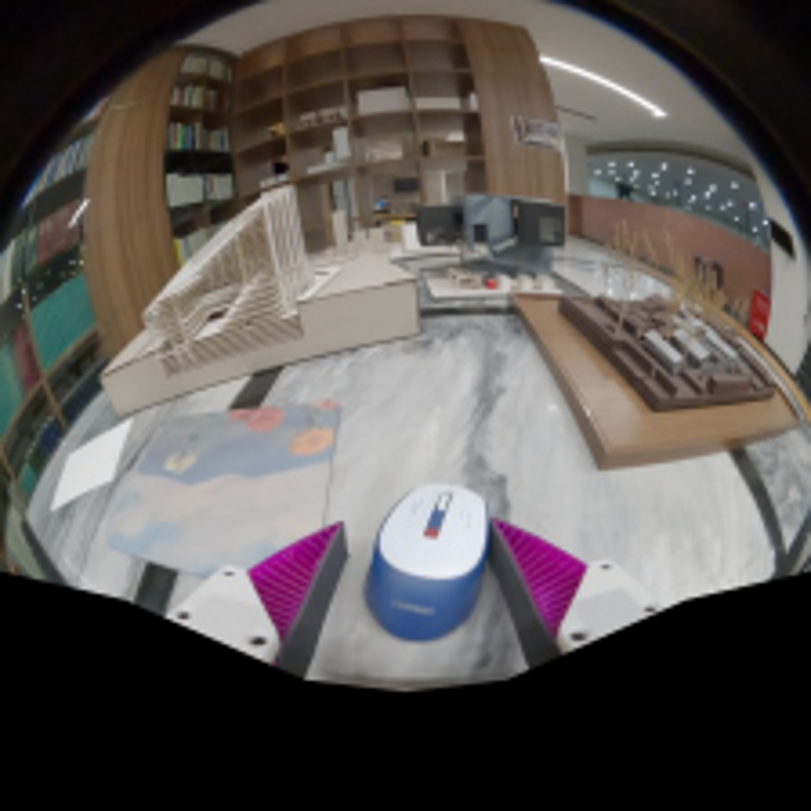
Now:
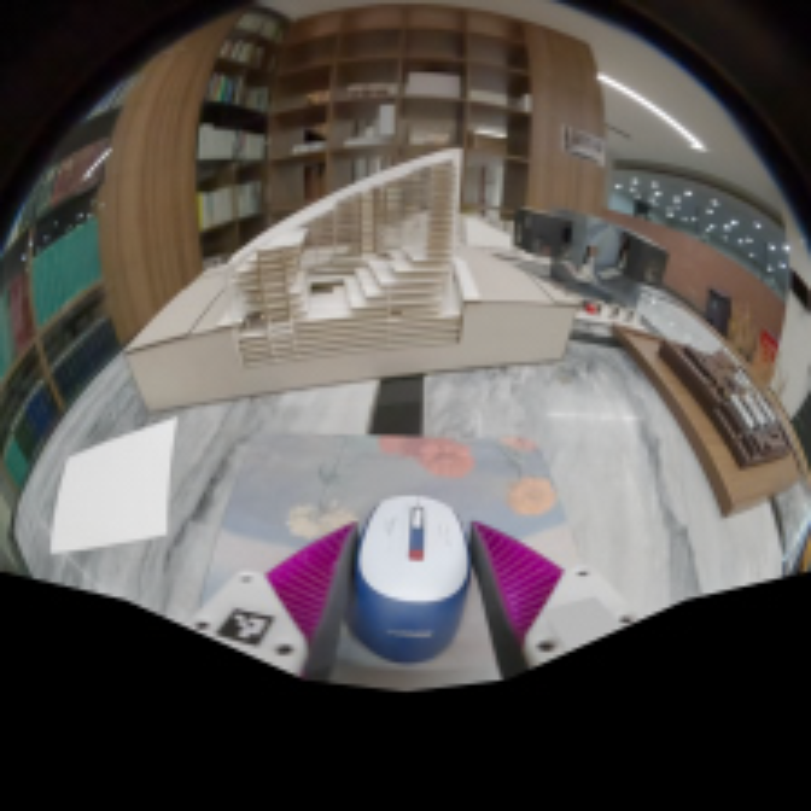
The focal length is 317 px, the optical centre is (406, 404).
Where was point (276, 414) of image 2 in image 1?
[184, 406]
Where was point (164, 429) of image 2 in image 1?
[124, 425]
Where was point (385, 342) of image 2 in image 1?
[247, 345]
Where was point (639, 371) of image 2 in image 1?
[521, 330]
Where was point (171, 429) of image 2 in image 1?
[128, 424]
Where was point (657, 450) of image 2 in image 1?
[494, 400]
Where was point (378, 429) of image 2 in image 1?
[234, 406]
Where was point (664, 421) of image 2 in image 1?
[526, 372]
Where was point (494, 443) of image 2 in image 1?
[305, 406]
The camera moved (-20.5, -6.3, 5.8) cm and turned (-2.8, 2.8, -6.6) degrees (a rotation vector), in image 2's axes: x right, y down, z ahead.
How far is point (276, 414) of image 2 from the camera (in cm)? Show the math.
Match in image 1: (184, 406)
Lens distortion: too large to triangulate
Estimated depth ≈ 29.8 cm
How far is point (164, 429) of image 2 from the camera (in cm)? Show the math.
Match in image 1: (124, 425)
Lens distortion: too large to triangulate
Estimated depth ≈ 27.0 cm
